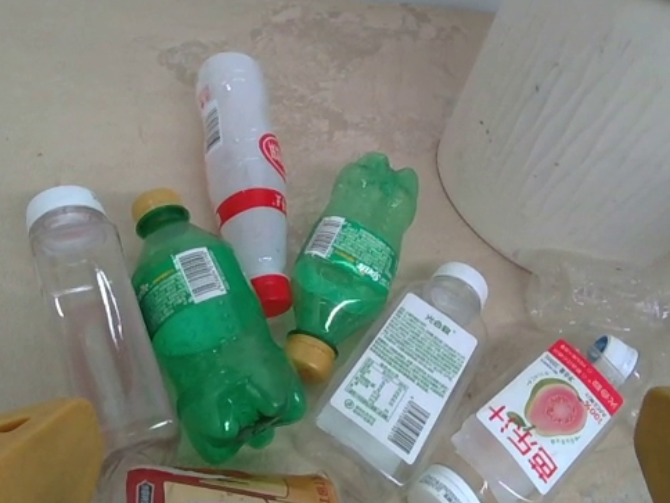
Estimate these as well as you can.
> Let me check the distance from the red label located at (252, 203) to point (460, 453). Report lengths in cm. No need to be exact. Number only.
19
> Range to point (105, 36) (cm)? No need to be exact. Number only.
47
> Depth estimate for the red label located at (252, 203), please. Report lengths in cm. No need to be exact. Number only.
35
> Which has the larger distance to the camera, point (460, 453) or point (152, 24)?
point (152, 24)
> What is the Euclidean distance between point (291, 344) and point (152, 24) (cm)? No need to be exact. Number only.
36
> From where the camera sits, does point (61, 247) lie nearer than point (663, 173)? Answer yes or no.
Yes
